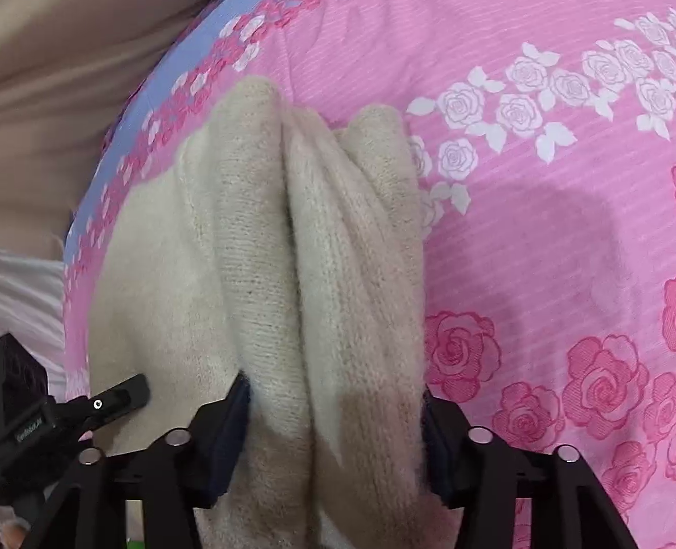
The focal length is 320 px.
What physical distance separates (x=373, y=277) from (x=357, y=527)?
0.088 meters

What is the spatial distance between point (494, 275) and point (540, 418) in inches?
2.34

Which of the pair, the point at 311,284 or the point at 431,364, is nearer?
the point at 311,284

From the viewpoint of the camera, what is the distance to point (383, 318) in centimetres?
10.0

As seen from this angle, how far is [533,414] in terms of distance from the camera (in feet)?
0.313

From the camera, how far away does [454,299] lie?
123 mm

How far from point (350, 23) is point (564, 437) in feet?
0.882

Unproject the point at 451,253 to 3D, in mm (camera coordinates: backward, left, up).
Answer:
(-126, -47, 9)

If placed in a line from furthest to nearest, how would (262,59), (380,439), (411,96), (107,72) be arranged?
(107,72), (262,59), (411,96), (380,439)

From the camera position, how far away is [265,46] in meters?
0.230

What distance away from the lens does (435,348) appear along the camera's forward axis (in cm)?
12.4

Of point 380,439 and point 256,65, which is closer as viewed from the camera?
point 380,439

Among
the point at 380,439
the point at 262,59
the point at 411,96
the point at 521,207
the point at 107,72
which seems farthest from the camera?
the point at 107,72

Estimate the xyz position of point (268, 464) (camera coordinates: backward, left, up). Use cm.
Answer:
(-9.4, 2.4, -6.6)

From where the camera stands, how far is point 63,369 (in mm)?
591

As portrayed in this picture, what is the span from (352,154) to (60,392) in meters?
0.929

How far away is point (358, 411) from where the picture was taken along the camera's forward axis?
0.089m

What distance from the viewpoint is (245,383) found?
0.103 m

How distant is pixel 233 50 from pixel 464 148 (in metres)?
0.282

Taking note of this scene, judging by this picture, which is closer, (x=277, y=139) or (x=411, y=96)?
(x=277, y=139)

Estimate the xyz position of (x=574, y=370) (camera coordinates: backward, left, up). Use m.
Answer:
(-0.090, -0.088, -0.034)

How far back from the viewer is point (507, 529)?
4.1 centimetres
